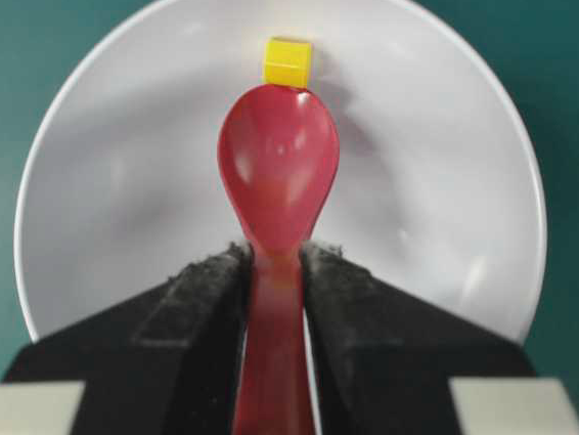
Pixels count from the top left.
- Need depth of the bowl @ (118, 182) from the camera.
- 22.7 centimeters
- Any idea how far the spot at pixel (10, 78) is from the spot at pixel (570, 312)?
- 24.5 centimeters
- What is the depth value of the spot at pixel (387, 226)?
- 23.6 centimeters
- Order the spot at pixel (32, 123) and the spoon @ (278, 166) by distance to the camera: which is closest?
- the spoon @ (278, 166)
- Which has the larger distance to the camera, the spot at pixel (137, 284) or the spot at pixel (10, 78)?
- the spot at pixel (10, 78)
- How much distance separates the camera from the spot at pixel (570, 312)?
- 24.1 centimeters
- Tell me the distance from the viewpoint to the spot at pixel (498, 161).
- 19.4 centimeters
